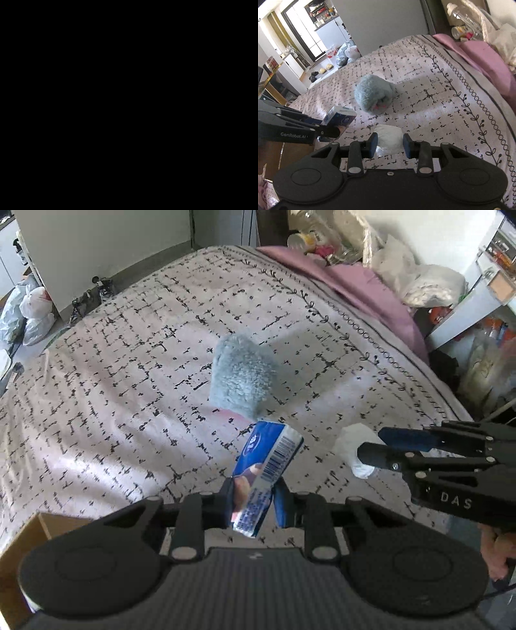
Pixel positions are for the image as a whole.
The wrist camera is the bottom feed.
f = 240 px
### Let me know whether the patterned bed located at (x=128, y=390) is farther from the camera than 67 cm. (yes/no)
no

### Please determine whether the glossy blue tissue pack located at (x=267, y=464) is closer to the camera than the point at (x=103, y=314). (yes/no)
yes

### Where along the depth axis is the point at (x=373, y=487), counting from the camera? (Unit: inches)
9.7 in or so.

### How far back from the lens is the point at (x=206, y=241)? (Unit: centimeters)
Depth: 111.6 cm.

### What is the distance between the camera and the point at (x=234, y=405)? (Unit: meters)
0.227 m from the camera.

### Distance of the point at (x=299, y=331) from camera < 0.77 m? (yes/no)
yes

